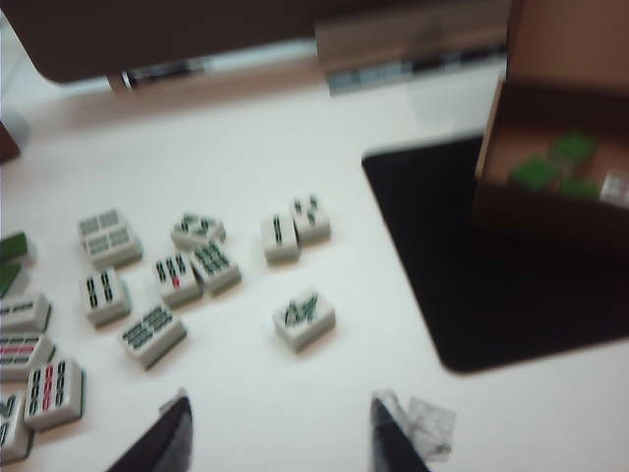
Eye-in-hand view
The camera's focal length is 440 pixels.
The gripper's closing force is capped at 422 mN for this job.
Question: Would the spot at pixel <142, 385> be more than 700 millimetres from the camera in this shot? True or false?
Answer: false

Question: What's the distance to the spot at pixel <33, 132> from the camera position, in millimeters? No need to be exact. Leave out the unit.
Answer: 648

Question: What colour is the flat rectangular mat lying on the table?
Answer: The mat is black.

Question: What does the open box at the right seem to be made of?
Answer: Cardboard, or something like it

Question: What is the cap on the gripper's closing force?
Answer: The closing force is capped at 422 mN.

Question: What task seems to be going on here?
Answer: The gripper seems to be picking up mahjong tiles from the table, perhaps to put them in the box.

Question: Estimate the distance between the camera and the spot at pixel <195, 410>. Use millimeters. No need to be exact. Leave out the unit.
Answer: 336

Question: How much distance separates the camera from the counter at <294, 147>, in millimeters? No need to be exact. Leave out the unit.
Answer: 564

